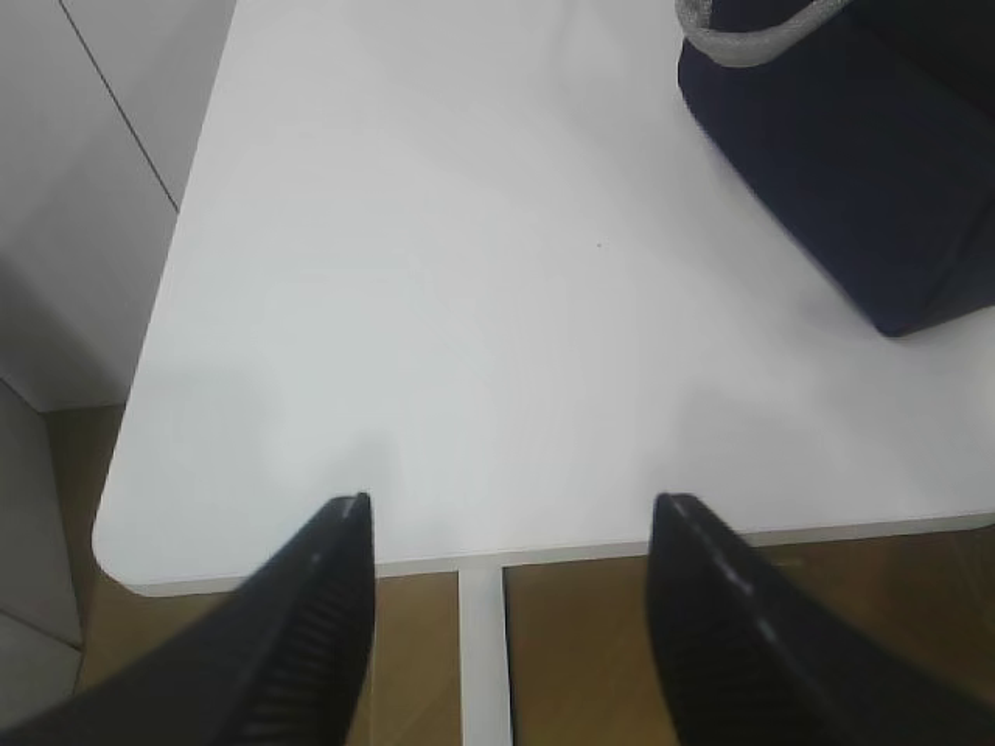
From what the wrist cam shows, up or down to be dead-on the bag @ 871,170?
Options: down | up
up
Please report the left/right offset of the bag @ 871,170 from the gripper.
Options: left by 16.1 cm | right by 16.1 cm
right by 16.1 cm
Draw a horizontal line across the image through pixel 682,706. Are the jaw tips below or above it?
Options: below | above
above
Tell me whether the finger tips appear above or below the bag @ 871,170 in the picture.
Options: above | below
below
